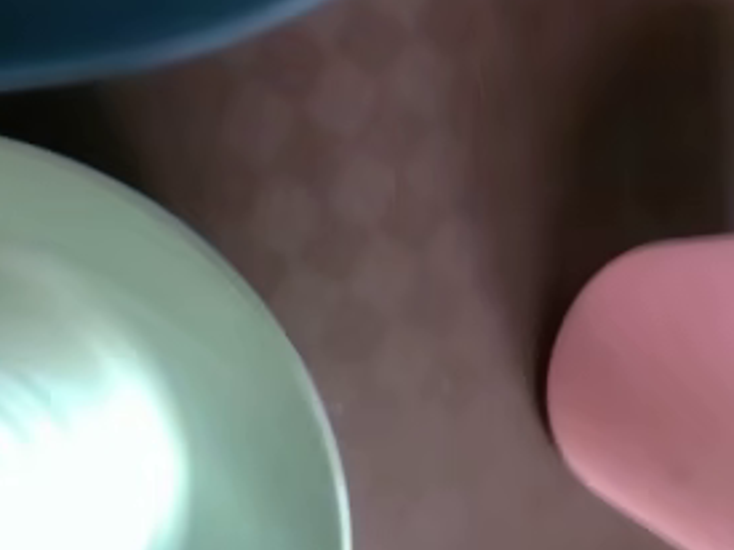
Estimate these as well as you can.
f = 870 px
I need to know if point <57, 423> is closer than 30 centimeters to the camera.
=> yes
I need to know if point <257, 52> is closer than 9 centimeters to the camera.
=> no
I need to know if point <428, 337> is closer than 7.6 centimeters to the camera.
=> no
I need to know if point <641, 260> is closer than 40 centimeters to the camera.
=> yes
I need to know if point <350, 433> is closer than 30 centimeters to the camera.
=> yes
I need to know if point <407, 14> is closer than 38 centimeters to the camera.
=> yes
